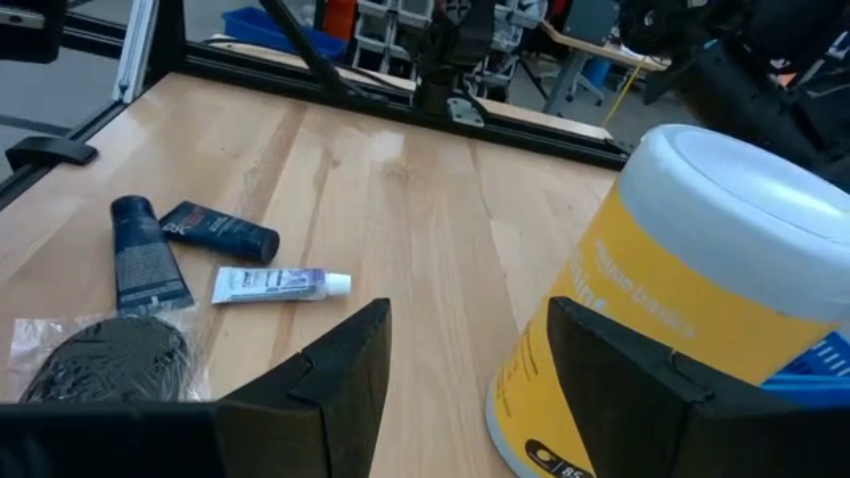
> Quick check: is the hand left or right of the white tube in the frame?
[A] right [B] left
A
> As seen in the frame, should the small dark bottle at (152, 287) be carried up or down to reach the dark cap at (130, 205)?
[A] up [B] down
A
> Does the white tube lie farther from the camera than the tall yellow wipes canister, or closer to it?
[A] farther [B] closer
A
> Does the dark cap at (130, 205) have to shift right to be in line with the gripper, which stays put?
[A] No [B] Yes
B
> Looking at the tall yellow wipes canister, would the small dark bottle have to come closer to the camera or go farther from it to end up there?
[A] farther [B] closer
B
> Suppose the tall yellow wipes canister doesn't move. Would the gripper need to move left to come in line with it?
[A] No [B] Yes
A
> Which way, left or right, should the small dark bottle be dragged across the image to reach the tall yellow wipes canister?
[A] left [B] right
B
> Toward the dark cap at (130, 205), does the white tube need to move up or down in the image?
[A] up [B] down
A
